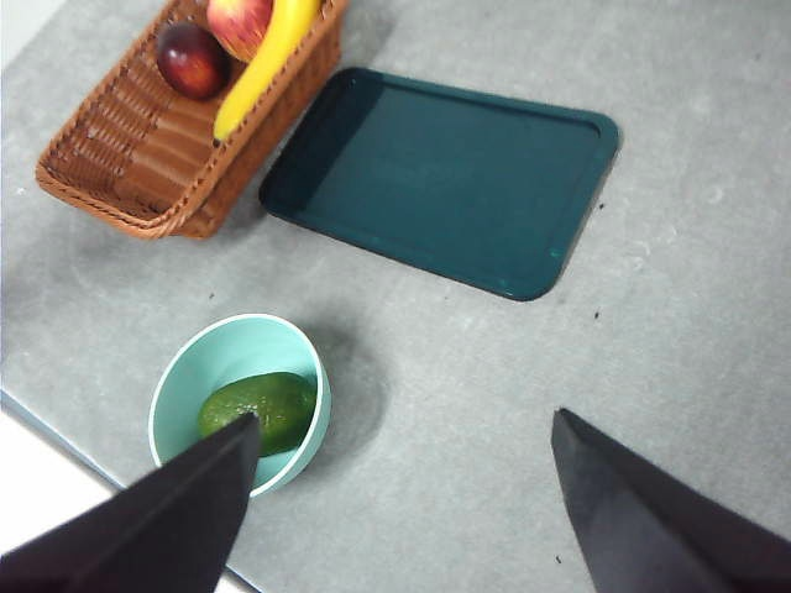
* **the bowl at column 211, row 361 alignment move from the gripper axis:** 0.137 m left / 0.114 m down.
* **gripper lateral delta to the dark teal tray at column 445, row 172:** 0.032 m right.
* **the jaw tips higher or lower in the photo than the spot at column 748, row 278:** Lower.
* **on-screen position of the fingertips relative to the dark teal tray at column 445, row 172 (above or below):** Below.
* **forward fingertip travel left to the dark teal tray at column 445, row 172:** 0.346 m.
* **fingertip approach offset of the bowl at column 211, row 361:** 0.246 m.
